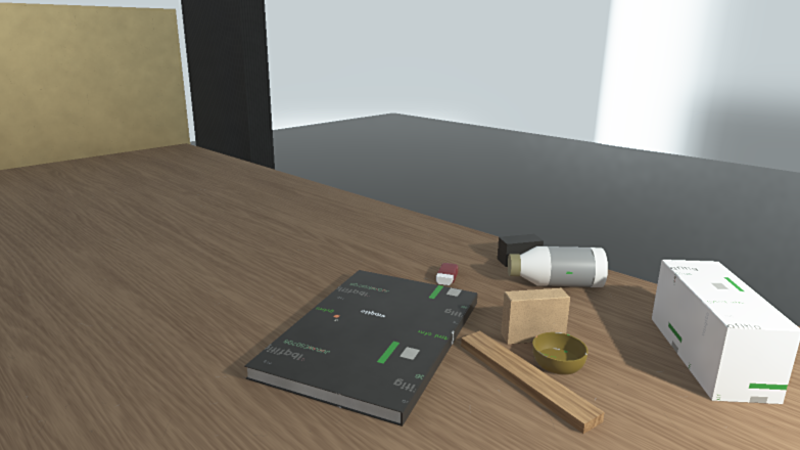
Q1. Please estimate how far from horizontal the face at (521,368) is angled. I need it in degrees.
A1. 0

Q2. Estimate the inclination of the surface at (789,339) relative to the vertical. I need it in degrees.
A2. 0

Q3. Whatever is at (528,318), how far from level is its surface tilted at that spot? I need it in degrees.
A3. 90

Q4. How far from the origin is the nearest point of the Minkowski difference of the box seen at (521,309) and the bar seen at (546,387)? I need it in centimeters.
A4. 2

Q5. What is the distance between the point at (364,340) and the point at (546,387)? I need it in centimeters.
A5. 19

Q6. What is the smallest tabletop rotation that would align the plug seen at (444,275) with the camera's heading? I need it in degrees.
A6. 15

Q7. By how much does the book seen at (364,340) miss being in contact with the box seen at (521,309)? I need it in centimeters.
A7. 4

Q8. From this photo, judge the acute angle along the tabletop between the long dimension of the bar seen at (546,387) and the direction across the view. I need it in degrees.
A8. 56

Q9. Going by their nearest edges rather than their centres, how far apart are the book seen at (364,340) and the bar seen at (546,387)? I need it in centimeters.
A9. 1

